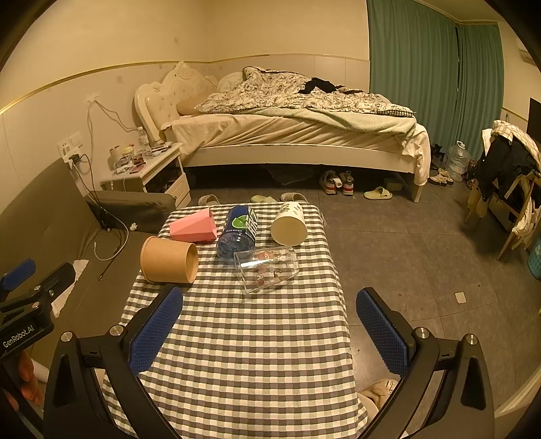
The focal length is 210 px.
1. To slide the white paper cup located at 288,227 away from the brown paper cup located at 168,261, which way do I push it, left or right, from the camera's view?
right
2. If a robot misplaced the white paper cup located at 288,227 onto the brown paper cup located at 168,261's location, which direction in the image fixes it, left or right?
right
